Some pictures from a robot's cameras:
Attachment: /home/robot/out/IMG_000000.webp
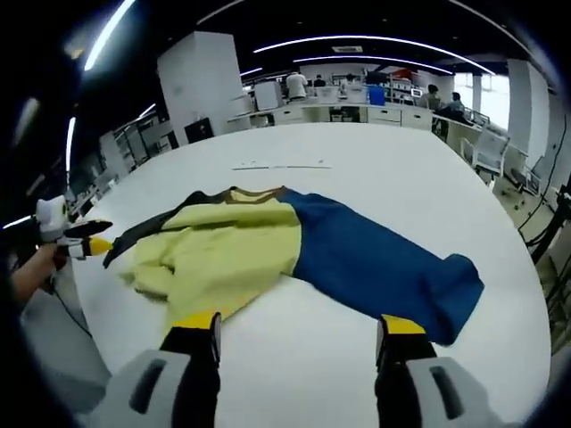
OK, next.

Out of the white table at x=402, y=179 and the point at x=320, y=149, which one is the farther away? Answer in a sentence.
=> In terms of distance to the camera, between the white table at x=402, y=179 and the point at x=320, y=149 the larger belongs to the point at x=320, y=149.
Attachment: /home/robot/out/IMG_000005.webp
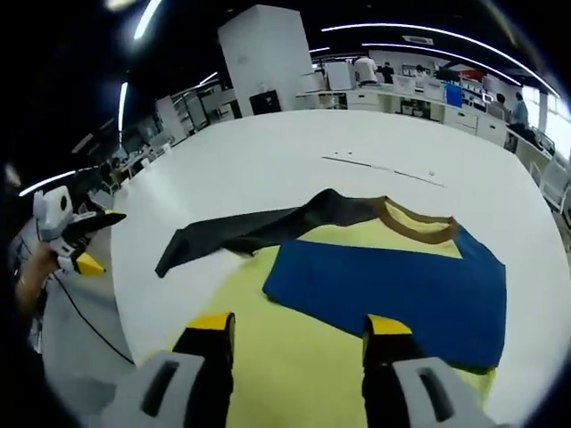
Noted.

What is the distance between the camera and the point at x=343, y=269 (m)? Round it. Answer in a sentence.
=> In this image, the depth of the point at x=343, y=269 is roughly 0.21 metres.
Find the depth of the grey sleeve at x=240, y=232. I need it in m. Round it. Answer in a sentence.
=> The grey sleeve at x=240, y=232 is at a depth of 0.28 metres.
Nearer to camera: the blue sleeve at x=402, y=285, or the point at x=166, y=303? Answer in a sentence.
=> For the blue sleeve at x=402, y=285 versus the point at x=166, y=303, closer to the camera is the blue sleeve at x=402, y=285.
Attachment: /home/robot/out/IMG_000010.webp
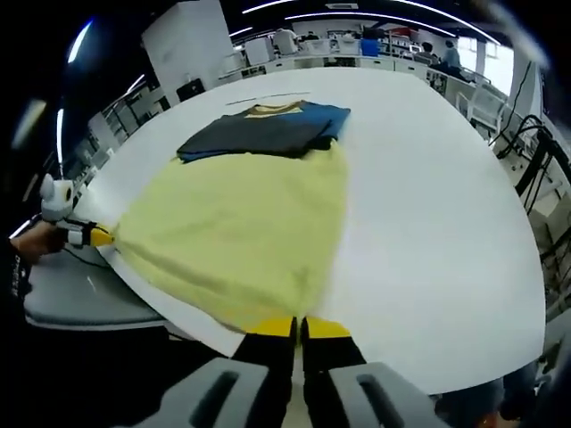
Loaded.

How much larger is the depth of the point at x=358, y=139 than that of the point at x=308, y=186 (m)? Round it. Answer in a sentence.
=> The additional distance from the camera to the point at x=358, y=139, beyond the point at x=308, y=186, is 0.04 metres.
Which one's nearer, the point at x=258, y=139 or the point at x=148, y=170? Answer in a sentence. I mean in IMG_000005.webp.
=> Looking at the point at x=258, y=139 and the point at x=148, y=170, the camera sits closer to the point at x=258, y=139.
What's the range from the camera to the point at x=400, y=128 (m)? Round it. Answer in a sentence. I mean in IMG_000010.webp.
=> The point at x=400, y=128 appears at a camera distance of 0.24 metres.
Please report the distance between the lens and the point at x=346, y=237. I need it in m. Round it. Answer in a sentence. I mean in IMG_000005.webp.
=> The estimated depth of the point at x=346, y=237 from the camera is 0.24 metres.
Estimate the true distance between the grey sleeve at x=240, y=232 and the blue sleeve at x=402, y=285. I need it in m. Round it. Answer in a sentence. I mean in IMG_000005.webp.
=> The vector from the grey sleeve at x=240, y=232 to the blue sleeve at x=402, y=285 has a length of 0.24 metres.
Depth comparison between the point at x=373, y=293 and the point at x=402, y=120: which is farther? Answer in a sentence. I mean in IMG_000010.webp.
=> As for the point at x=373, y=293 and the point at x=402, y=120, the farther away is the point at x=402, y=120.
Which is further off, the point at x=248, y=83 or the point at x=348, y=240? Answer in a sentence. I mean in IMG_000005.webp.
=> Of the point at x=248, y=83 and the point at x=348, y=240, the more distant from the viewpoint is the point at x=248, y=83.
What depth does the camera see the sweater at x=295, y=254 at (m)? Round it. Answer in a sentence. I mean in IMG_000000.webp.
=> Seen from the camera, the sweater at x=295, y=254 lies at a depth of 0.23 metres.
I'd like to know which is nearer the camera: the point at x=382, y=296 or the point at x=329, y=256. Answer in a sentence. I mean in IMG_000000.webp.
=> Depth-wise, of the point at x=382, y=296 and the point at x=329, y=256, the nearer is the point at x=382, y=296.
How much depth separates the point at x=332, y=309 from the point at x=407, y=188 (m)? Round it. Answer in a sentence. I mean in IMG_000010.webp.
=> Along the viewing axis, the point at x=407, y=188 lies beyond the point at x=332, y=309 by 0.05 metres.
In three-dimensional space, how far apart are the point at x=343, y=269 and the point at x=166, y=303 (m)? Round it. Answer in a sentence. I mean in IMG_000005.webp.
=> The estimated distance from the point at x=166, y=303 to the point at x=343, y=269 is 0.26 metres.
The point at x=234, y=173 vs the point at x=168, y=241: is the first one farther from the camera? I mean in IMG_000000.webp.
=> Yep
